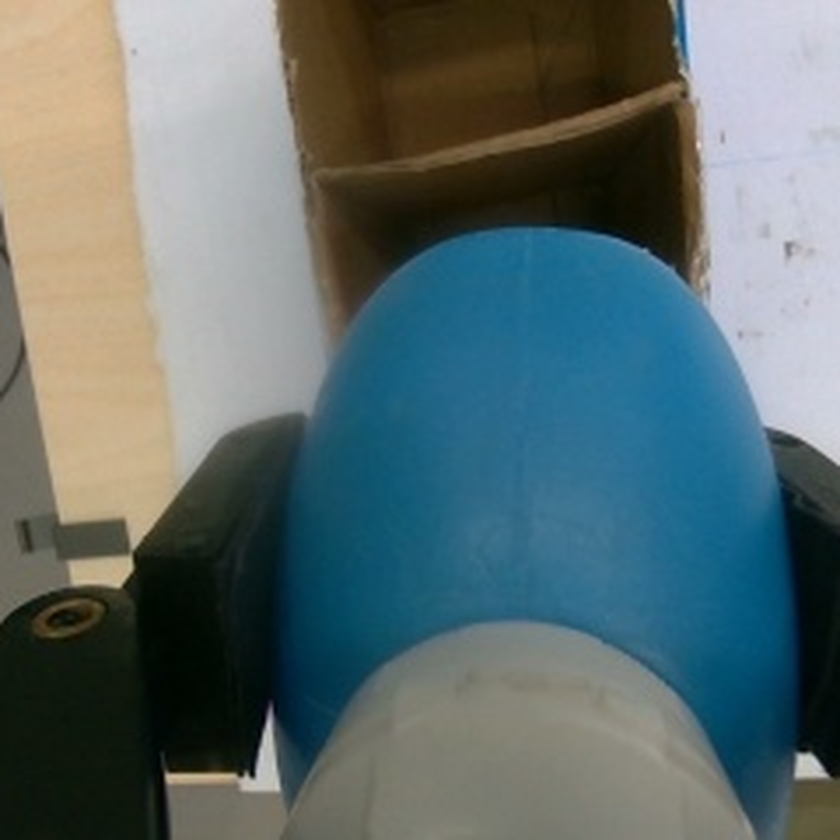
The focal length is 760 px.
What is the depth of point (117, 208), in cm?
39.7
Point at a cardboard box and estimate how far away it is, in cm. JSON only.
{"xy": [495, 113], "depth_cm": 34.0}
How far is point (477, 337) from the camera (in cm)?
8.3
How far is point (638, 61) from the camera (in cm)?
23.7
